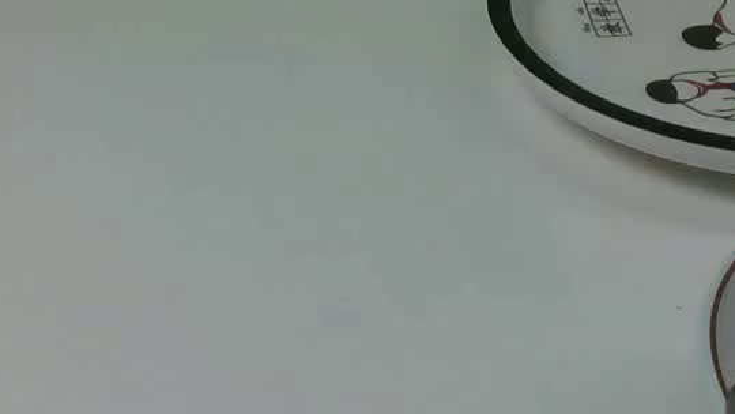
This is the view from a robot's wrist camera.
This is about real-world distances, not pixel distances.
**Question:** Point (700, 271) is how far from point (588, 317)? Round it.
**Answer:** 4 centimeters

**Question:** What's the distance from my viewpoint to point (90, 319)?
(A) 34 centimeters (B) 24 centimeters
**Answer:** (A) 34 centimeters

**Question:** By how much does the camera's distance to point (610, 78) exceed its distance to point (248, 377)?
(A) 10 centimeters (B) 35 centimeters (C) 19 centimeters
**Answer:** (A) 10 centimeters

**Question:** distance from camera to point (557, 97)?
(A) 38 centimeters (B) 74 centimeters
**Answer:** (A) 38 centimeters

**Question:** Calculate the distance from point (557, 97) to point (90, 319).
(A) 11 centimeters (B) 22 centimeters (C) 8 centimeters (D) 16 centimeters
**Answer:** (D) 16 centimeters

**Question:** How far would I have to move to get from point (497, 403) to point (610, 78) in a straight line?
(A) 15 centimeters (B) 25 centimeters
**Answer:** (A) 15 centimeters

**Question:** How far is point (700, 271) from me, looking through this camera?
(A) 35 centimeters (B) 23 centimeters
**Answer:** (A) 35 centimeters

